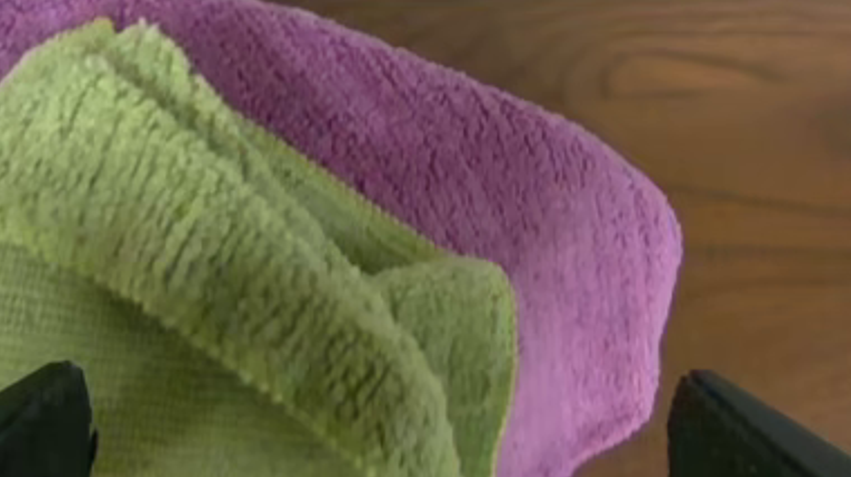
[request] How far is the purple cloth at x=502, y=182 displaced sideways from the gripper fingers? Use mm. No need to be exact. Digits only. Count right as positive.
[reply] 34
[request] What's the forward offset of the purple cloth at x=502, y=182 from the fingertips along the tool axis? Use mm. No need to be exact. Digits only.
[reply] 106
